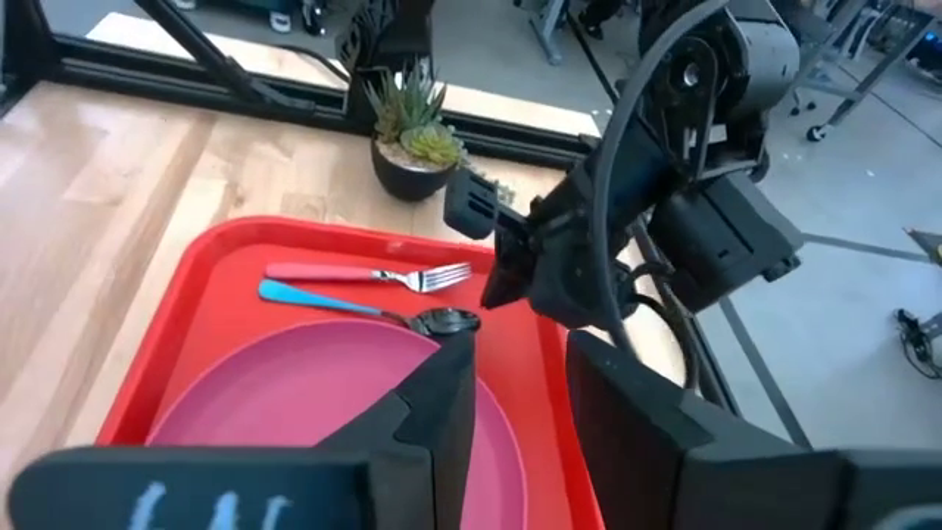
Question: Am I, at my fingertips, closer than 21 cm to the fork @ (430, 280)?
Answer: No

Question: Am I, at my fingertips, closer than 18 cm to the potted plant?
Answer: No

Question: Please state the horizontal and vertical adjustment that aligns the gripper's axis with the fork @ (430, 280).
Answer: Left by 5.4 cm, then down by 12.3 cm

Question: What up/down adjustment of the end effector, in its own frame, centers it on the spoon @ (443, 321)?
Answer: Down by 14.1 cm

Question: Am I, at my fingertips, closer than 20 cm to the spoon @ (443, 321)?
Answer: No

